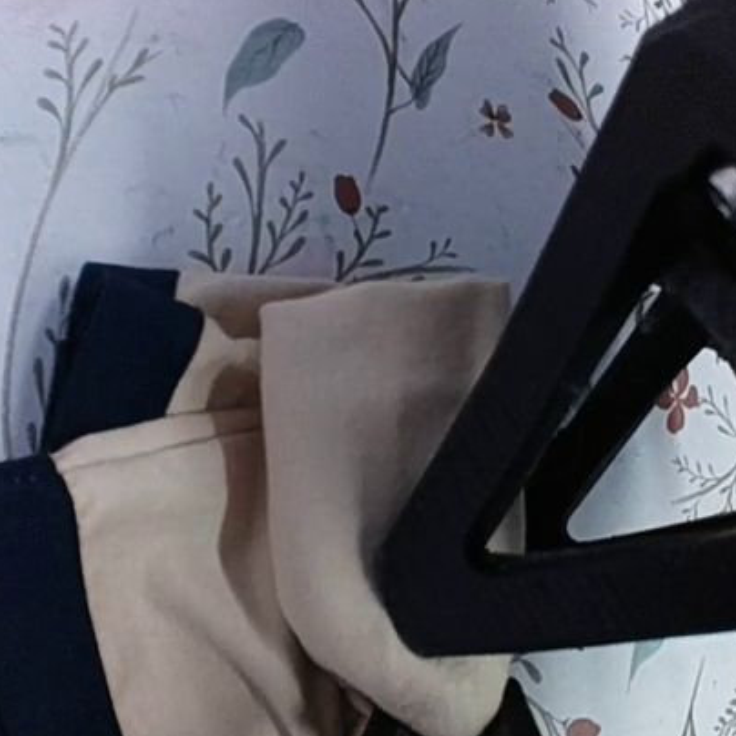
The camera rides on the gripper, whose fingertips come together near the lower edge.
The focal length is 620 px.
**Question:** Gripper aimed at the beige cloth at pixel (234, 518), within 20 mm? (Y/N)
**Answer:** N

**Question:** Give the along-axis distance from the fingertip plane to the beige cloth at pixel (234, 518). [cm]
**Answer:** Close to 0.9 cm.

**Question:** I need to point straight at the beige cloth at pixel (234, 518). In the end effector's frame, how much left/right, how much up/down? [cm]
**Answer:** Move the gripper 3.3 cm to the left and 3.1 cm up.

